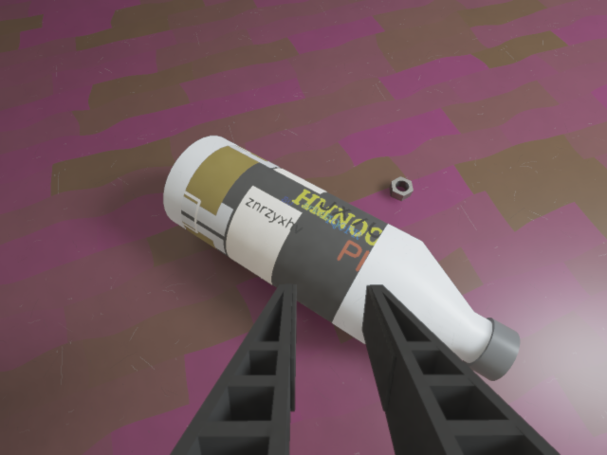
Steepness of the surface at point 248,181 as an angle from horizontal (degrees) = 3
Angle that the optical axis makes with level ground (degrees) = 63
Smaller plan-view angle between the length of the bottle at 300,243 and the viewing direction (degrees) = 55
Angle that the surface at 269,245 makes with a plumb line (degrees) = 50
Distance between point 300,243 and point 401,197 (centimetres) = 11.9
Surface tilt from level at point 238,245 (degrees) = 61
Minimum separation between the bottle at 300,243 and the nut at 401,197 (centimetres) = 5.3
